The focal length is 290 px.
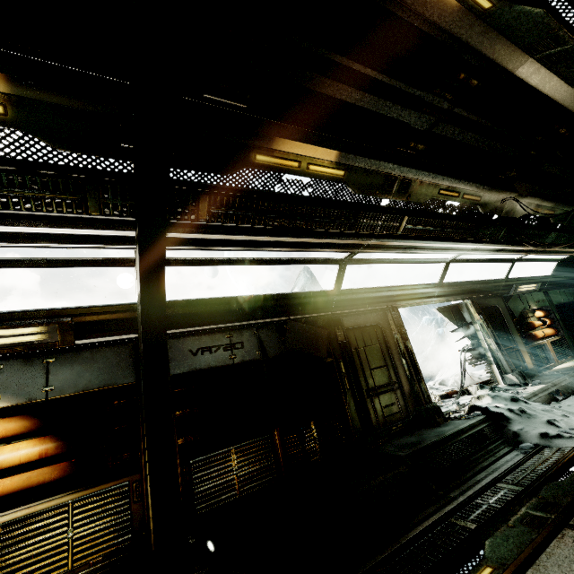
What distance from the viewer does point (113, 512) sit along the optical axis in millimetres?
3756

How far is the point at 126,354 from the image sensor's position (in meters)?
4.34

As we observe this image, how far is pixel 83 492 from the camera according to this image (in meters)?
3.59

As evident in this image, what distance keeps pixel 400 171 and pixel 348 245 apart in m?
1.42

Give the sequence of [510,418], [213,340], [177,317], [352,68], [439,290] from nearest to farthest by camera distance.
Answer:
[352,68], [177,317], [213,340], [510,418], [439,290]

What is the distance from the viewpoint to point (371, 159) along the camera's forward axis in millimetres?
4074

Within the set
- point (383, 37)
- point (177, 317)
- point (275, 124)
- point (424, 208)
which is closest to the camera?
point (383, 37)

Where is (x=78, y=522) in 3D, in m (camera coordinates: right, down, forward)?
(-2.54, 2.86, 3.49)

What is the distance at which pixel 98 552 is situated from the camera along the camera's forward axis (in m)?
3.56

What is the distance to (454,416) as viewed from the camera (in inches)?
255

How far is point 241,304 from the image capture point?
5.13m

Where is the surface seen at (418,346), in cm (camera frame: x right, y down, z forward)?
(1139, 517, 2488)

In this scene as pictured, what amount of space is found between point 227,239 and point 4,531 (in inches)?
169

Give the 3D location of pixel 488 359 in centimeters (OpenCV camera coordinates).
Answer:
(602, 216, 858)

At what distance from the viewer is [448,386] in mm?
12961

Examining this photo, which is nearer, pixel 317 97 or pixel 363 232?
pixel 317 97

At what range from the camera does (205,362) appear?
4805mm

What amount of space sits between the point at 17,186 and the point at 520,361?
1202cm

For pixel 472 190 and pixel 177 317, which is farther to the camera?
pixel 472 190

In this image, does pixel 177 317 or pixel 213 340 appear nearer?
pixel 177 317

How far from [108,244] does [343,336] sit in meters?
4.73

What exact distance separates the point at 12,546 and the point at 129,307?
289cm

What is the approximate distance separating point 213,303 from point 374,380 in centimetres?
385
